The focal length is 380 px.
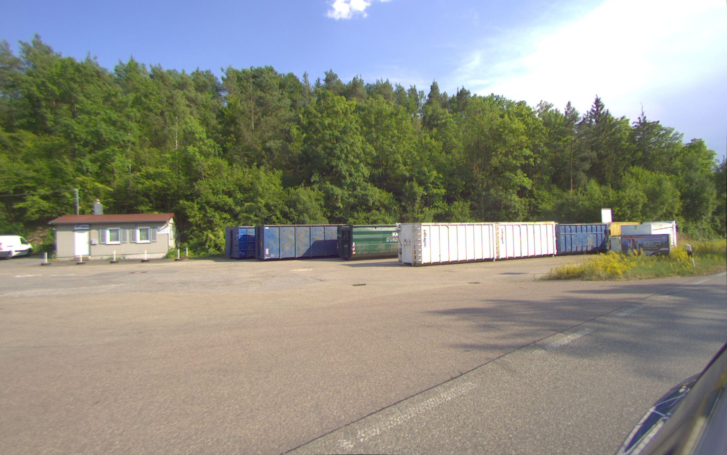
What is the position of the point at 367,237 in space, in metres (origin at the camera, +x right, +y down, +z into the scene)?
(0.61, 1.06, 27.76)

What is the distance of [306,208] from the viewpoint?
37.1 metres

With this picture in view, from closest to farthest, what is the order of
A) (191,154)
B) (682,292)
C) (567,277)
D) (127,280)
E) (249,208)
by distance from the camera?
(682,292) → (567,277) → (127,280) → (249,208) → (191,154)

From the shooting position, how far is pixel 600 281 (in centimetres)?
1163

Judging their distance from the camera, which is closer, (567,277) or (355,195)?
(567,277)

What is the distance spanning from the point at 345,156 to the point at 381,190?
5886mm

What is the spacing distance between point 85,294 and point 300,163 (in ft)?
128

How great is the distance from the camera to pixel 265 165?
1654 inches

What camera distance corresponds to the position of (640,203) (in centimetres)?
3710

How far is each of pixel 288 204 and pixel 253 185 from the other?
18.5 ft

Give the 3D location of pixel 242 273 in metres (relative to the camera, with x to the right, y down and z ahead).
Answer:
(-6.50, 2.68, 21.02)

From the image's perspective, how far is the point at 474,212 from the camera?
4505 centimetres

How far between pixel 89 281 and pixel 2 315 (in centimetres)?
928

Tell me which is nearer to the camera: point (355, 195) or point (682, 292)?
point (682, 292)

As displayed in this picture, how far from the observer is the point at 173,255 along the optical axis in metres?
32.9

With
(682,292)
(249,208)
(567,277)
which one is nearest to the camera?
(682,292)

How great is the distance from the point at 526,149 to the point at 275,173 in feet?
97.8

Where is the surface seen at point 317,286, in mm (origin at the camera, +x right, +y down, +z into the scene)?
(-1638, 2391, 14797)

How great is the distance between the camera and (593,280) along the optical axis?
12129 mm

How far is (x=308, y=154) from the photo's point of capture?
4304 centimetres

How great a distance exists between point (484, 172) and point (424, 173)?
290 inches

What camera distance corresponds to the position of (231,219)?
36504mm
